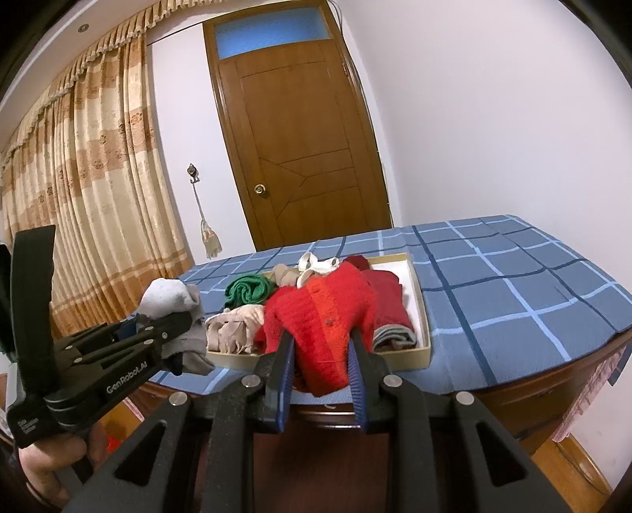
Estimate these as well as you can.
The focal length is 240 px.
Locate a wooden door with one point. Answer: (300, 142)
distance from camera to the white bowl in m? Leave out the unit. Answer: Not found.
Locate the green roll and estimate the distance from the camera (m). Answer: (249, 289), 0.351 m
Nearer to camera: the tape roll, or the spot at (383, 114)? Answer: Not in the image.
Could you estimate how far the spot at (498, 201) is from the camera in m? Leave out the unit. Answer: 0.643
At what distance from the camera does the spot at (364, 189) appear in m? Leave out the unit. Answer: 1.471
